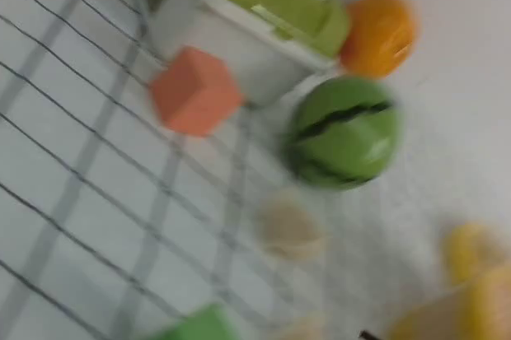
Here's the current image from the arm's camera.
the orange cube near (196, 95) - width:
50 mm
